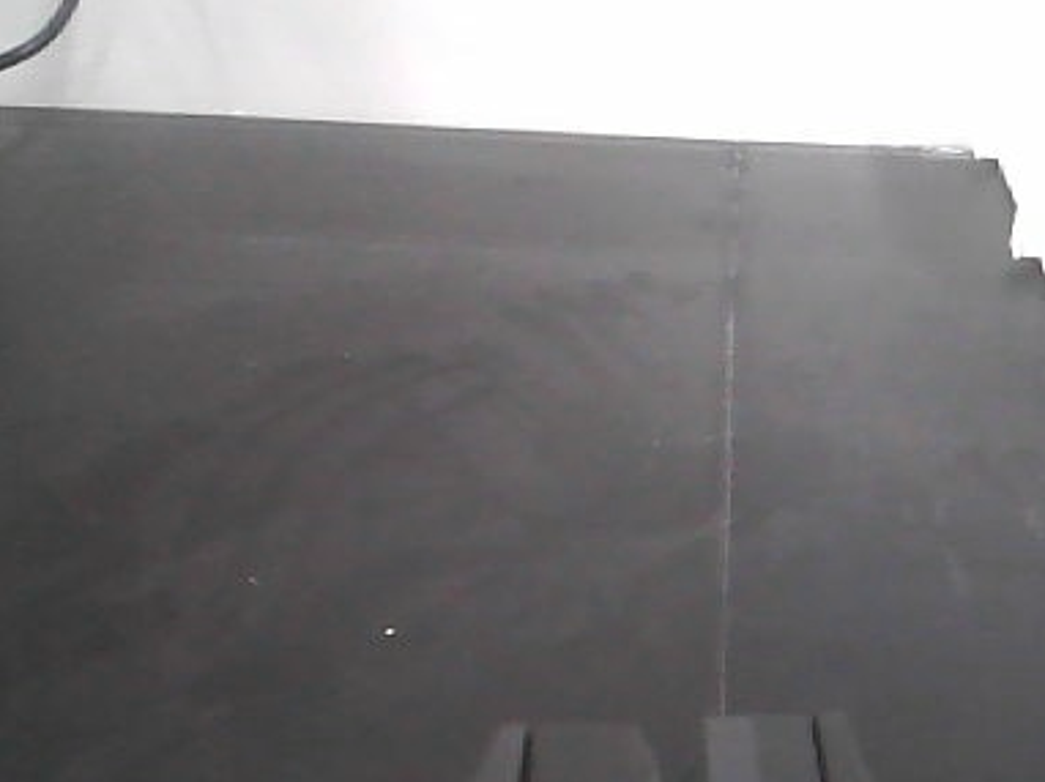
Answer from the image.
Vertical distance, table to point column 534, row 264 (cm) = 0
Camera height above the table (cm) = 24
